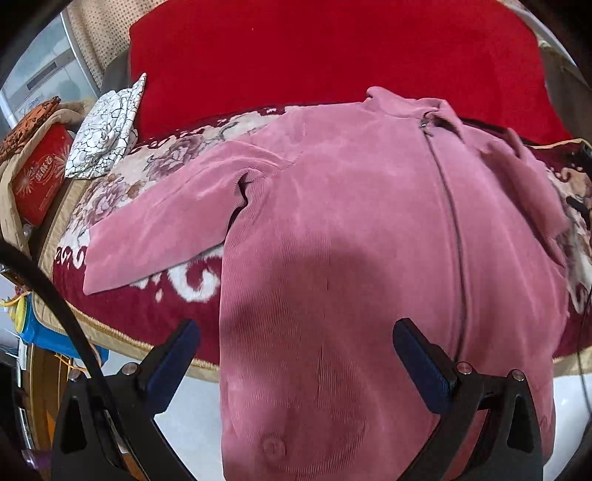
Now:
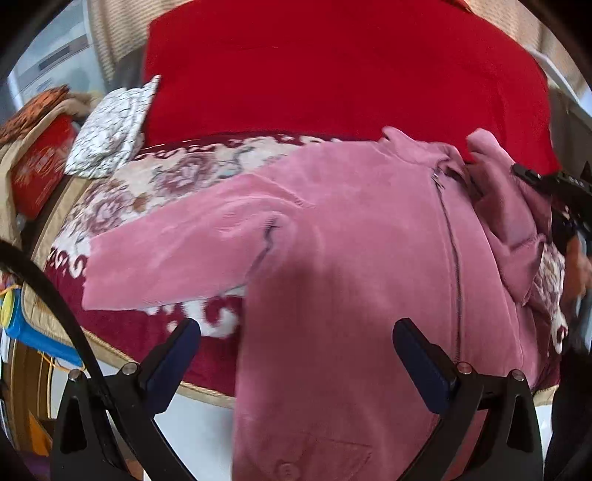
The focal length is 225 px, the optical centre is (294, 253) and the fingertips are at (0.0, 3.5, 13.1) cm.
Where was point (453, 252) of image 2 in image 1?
[448, 195]
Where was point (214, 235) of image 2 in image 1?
[192, 197]
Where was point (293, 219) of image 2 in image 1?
[271, 175]
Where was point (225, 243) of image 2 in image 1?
[202, 202]
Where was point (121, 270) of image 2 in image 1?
[115, 251]
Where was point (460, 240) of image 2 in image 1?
[455, 183]
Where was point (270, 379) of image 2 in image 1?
[253, 344]
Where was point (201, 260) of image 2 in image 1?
[181, 223]
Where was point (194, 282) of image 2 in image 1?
[176, 247]
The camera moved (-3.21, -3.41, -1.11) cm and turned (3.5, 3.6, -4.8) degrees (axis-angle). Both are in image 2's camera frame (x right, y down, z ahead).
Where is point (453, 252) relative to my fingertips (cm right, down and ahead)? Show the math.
In image 1: (448, 195)
Lens distortion: too large to triangulate
Depth by eye ~ 21.4 cm
Right of the camera ~ 18.5 cm
Down from the camera ~ -0.1 cm
From the fingertips = (right, down, depth) - fingertips = (18.5, -0.1, 21.4) - (0.0, 3.5, 13.1) = (18.5, -3.6, 8.3) cm
Would closing now pinch that exact spot? no
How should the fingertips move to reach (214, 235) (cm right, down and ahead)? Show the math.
In image 1: (192, 197)
Lens distortion: too large to triangulate
Depth by eye ~ 21.0 cm
Right of the camera ~ -7.8 cm
Down from the camera ~ -1.8 cm
From the fingertips = (right, down, depth) - fingertips = (-7.8, -1.8, 21.0) - (0.0, 3.5, 13.1) = (-7.8, -5.3, 7.9) cm
Would closing now pinch that exact spot? no
